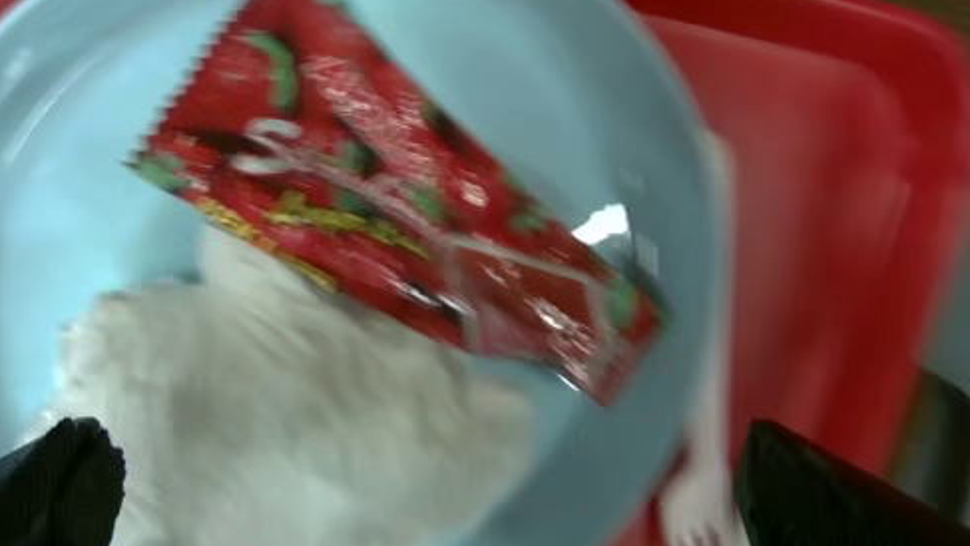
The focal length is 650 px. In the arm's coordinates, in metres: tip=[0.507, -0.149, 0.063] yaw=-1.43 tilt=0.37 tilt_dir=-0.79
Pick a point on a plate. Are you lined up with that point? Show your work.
Plate: at (18, 226)
Where the gripper would land: (349, 307)
Gap right in the picture ≈ -0.065 m
Gap up in the picture ≈ 0.024 m
Picture right, in the arm's axes = (cos(yaw), sin(yaw)) = (cos(-1.43), sin(-1.43)) = (0.140, -0.990)
Picture up, in the arm's axes = (-sin(yaw), cos(yaw)) = (0.990, 0.140)
Move = gap right × picture right + gap up × picture up = -0.065 × (0.140, -0.990) + 0.024 × (0.990, 0.140) = (0.015, 0.068) m
Target = tip + move = (0.507, -0.149) + (0.015, 0.068) = (0.522, -0.081) m
Distance to move = √(0.015² + 0.068²) = 0.070 m
Lined up (within 0.02 m)? 0.070 ≥ 0.02, so no
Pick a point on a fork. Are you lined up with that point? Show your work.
Fork: at (704, 535)
Where the gripper would land: (349, 307)
Gap right in the picture ≈ 0.115 m
Gap up in the picture ≈ -0.093 m
Picture right, in the arm's axes = (cos(yaw), sin(yaw)) = (cos(-1.43), sin(-1.43)) = (0.140, -0.990)
Picture up, in the arm's axes = (-sin(yaw), cos(yaw)) = (0.990, 0.140)
Move = gap right × picture right + gap up × picture up = 0.115 × (0.140, -0.990) + (-0.093) × (0.990, 0.140) = (-0.076, -0.127) m
Target = tip + move = (0.507, -0.149) + (-0.076, -0.127) = (0.431, -0.276) m
Distance to move = √((-0.076)² + (-0.127)²) = 0.148 m
Lined up (within 0.02 m)? 0.148 ≥ 0.02, so no
